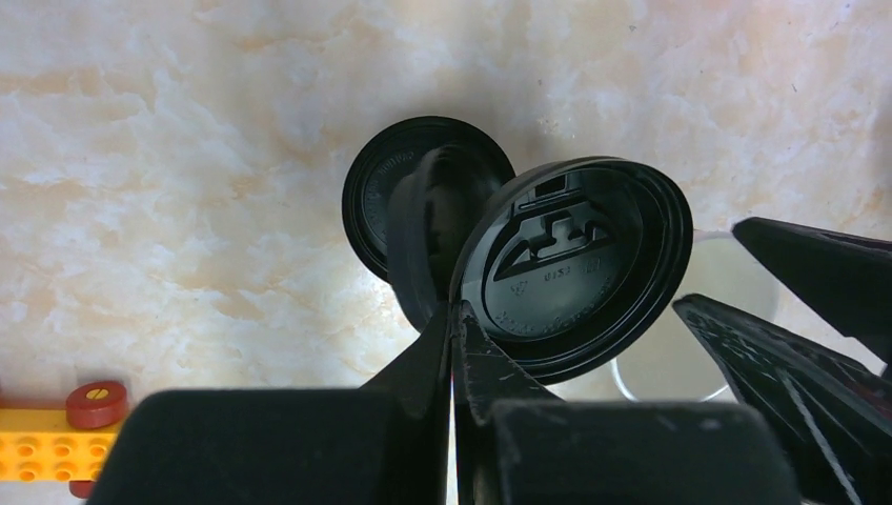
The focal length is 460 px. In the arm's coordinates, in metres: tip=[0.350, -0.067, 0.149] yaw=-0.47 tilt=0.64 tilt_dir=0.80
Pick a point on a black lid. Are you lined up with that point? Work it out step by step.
Black lid: at (568, 274)
Spot straight below the gripper: (445, 298)
Error right in the picture ≈ 0.046 m
Error up in the picture ≈ 0.006 m
Picture right, in the arm's axes = (cos(yaw), sin(yaw)) = (cos(-0.47), sin(-0.47)) = (0.892, -0.453)
Picture up, in the arm's axes = (-sin(yaw), cos(yaw)) = (0.453, 0.892)
Move = error right · picture right + error up · picture up = 0.046 · (0.892, -0.453) + 0.006 · (0.453, 0.892) = (0.044, -0.015) m
Goal = tip + move = (0.350, -0.067) + (0.044, -0.015) = (0.394, -0.082) m
Length of the move = √(0.044² + (-0.015)²) = 0.046 m
Lined up (within 0.02 m)? 0.046 ≥ 0.02, so no
